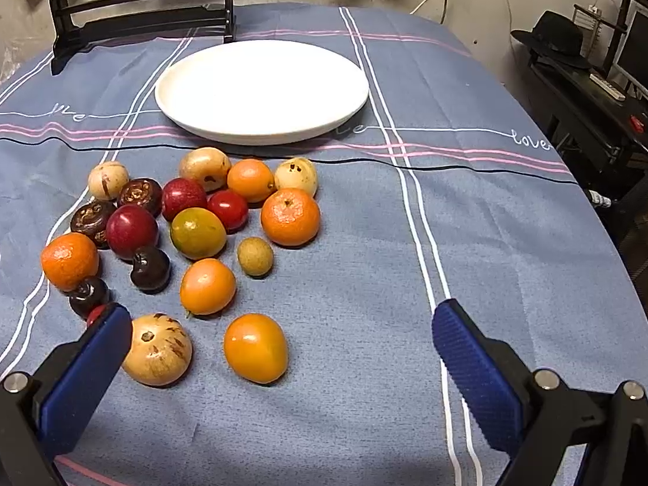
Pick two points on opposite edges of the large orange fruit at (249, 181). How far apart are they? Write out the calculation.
Actual size ≈ 3.3 cm
Edge pixels: (238, 193), (266, 165)
Size in the image = √((266 - 238)² + (193 - 165)²) = 40 px
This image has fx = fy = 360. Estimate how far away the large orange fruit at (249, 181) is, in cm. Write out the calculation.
Depth = focal length · actual size / size in the image = 360 · 3.3 / 40 = 29.7 cm
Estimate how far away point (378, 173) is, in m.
0.332
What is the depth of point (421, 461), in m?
0.155
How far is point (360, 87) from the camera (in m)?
0.413
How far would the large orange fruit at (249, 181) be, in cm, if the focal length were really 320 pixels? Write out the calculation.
Depth = focal length · actual size / size in the image = 320 · 3.3 / 40 = 26.4 cm
